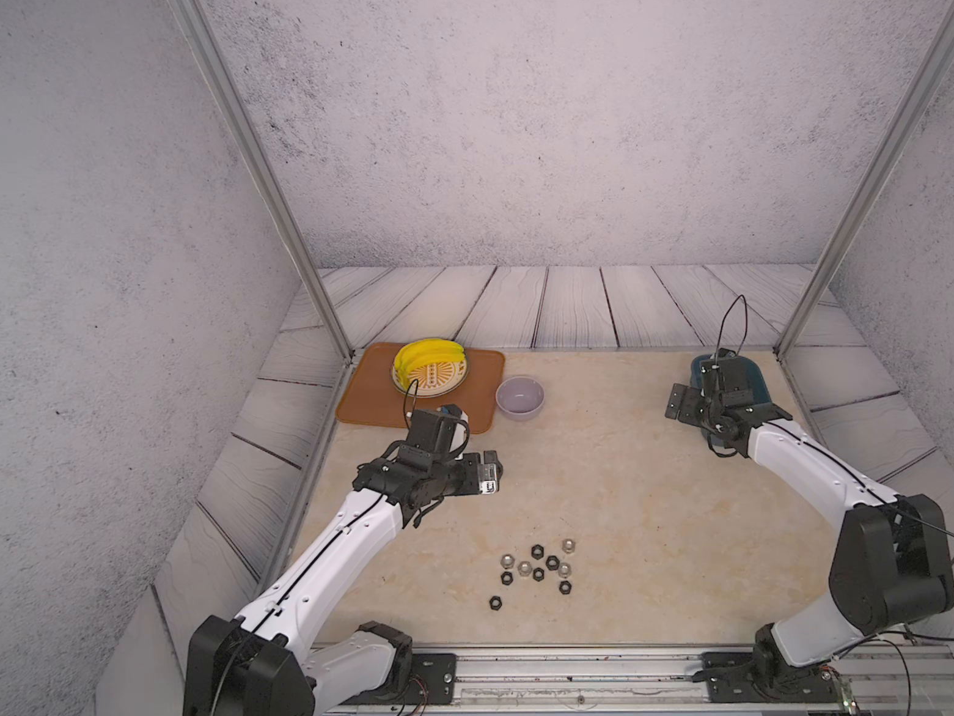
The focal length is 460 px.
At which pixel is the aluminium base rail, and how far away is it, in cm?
(657, 675), 75.7 cm
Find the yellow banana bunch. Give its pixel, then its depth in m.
(410, 355), 1.151 m
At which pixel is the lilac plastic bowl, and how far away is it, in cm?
(518, 398), 109.0 cm
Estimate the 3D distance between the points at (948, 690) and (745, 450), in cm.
54.4
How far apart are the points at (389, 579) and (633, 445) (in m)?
0.57
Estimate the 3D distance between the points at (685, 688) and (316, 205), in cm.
113.0
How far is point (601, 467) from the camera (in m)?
1.01
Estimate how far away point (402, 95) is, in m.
0.81
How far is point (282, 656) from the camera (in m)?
0.39
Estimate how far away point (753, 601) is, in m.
0.83
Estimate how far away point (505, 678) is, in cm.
75.7
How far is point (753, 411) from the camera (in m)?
0.66
